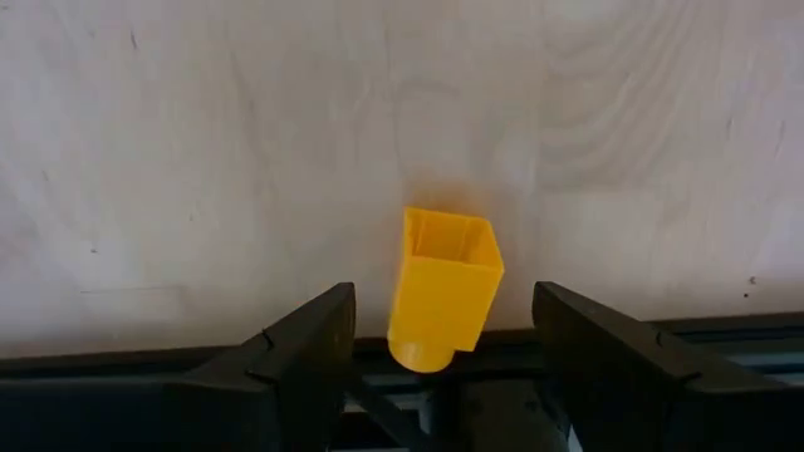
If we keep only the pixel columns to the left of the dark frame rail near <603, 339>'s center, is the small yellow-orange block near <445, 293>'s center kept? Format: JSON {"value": "yes"}
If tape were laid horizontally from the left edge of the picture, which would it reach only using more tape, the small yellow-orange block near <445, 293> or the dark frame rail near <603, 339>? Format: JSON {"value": "the dark frame rail"}
